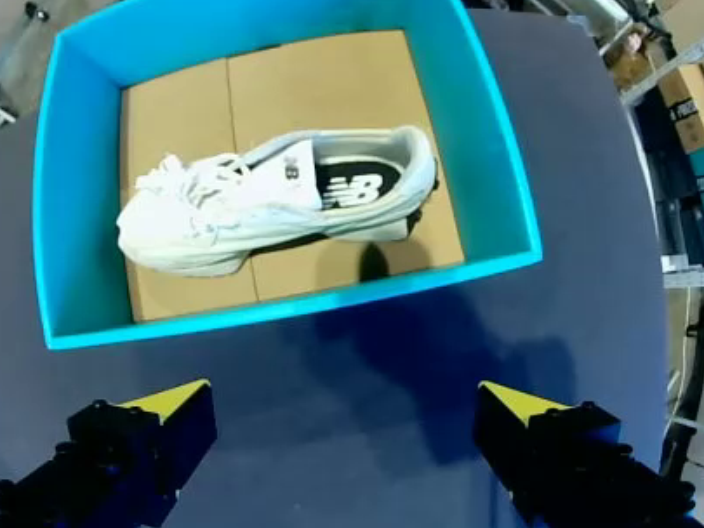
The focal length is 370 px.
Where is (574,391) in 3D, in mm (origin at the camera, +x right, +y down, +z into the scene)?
(268, 155, 364)

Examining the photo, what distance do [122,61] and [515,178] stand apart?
408 mm

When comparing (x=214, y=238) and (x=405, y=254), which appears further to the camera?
(x=405, y=254)

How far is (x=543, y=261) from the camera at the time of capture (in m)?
0.369

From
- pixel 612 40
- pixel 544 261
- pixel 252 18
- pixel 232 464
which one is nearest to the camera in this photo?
pixel 252 18

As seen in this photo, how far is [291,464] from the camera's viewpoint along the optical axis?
1.133 feet

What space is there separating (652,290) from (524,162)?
266 mm

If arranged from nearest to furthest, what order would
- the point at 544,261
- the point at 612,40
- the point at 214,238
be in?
the point at 214,238 < the point at 544,261 < the point at 612,40

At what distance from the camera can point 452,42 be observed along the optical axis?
263 millimetres

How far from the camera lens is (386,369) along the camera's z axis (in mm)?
356

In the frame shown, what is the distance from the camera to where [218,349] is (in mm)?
349

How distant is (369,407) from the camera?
1.157 feet

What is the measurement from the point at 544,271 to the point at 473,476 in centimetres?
24.8

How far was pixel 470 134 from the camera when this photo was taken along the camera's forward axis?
0.933ft

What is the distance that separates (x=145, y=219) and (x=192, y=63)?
8.23 inches

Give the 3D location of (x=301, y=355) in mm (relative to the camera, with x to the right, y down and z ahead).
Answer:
(-50, 90, 353)

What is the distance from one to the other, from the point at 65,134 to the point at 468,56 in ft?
1.180

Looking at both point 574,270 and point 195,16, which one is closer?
point 195,16

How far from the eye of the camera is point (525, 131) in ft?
1.239

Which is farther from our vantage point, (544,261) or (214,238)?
(544,261)

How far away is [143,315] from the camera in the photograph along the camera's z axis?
1.122 feet

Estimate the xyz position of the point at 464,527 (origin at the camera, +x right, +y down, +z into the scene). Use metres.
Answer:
(0.139, 0.324, 0.349)

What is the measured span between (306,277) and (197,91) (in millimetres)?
246
